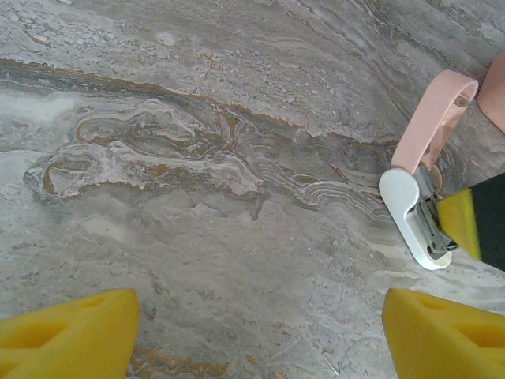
The side offset from the fingertips to the stapler at (410, 208) works out to 0.09 metres to the right.
The forward distance from the fingertips along the gripper's axis to the stapler at (410, 208) is 0.09 metres.
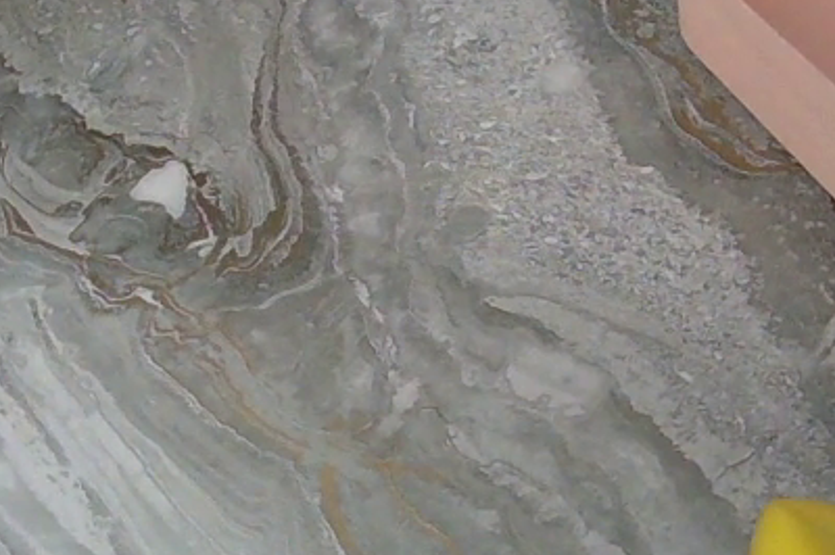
The side offset from the fingertips to the salmon-pink tray at (808, 90) works out to 0.10 metres to the right.
The forward distance from the fingertips along the gripper's axis to the salmon-pink tray at (808, 90) is 0.11 metres.
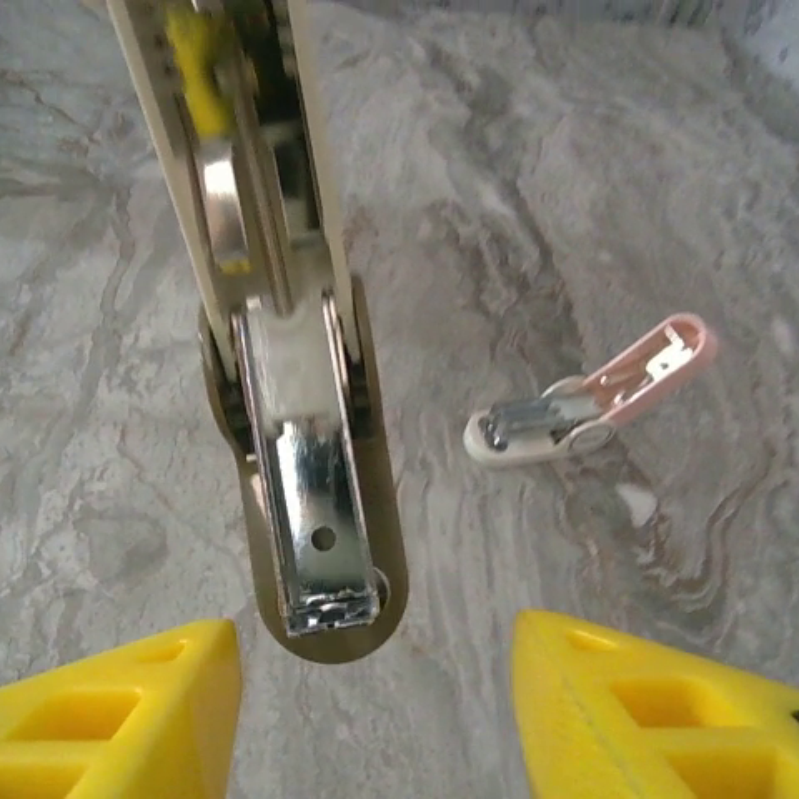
The side offset from the fingertips to the stapler at (308, 501) works out to 0.01 metres to the left.
The forward distance from the fingertips along the gripper's axis to the stapler at (308, 501) is 0.02 metres.
